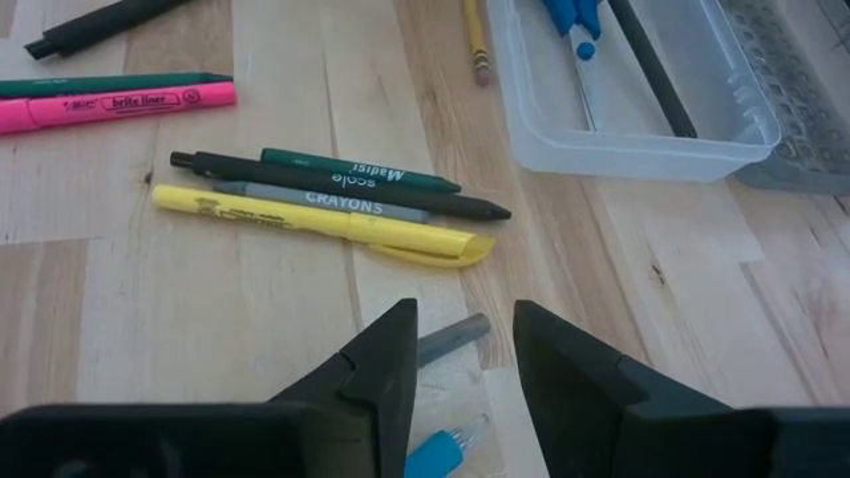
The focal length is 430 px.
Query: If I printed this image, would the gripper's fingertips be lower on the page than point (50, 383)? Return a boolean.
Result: false
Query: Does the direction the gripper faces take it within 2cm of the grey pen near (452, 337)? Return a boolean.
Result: false
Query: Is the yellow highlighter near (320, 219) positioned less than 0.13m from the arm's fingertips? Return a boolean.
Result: true
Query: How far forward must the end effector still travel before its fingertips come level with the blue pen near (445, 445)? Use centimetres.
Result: 1.9
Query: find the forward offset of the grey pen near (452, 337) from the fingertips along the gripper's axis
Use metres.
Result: 0.051
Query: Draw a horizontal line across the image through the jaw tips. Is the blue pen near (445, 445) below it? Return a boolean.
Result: true
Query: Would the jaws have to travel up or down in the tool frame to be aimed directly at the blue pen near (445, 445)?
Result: down
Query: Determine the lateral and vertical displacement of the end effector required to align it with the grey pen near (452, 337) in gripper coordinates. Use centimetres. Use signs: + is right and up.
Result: [-0.1, -4.0]
